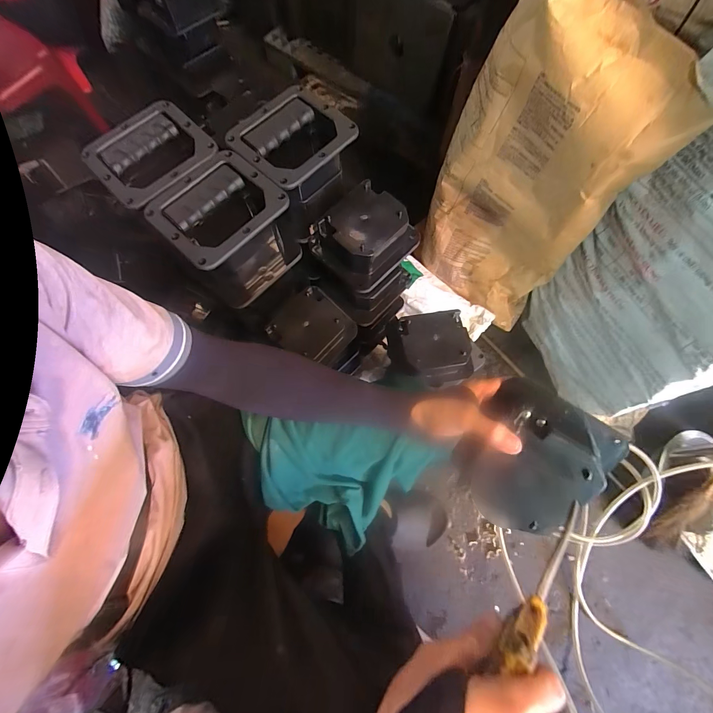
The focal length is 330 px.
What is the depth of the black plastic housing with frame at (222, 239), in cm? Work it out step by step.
Edges: (187, 174), (279, 281)
Real span ≈ 20.5 cm
Apparent span = √((279 − 187)² + (281 − 174)²) = 141 px
Depth = focal length × real span / apparent span = 330 × 20.5 / 141 = 48.0 cm
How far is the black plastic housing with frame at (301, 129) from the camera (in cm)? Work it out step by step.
Edges: (256, 168), (333, 106)
Real span ≈ 14.3 cm
Apparent span = √((333 − 256)² + (168 − 106)²) = 99 px
Depth = focal length × real span / apparent span = 330 × 14.3 / 99 = 47.7 cm
